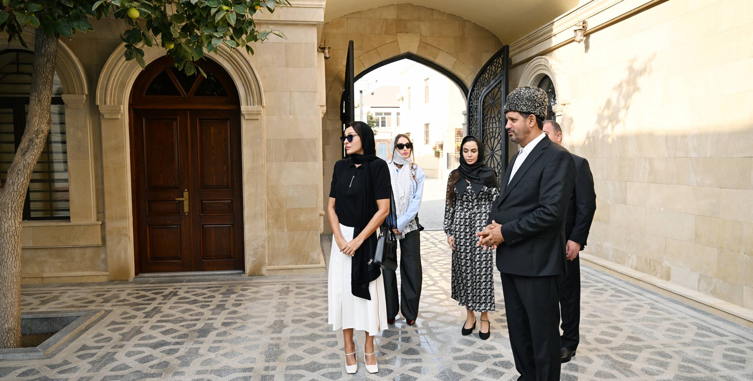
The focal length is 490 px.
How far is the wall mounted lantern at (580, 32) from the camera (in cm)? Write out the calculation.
Endpoints: (582, 20), (578, 43)
Actual size ≈ 32.1 cm
Size in the image = √((582 − 578)² + (43 − 20)²) = 23 px
Distance = focal length × actual size / size in the image = 490 × 32.1 / 23 = 683.9 cm
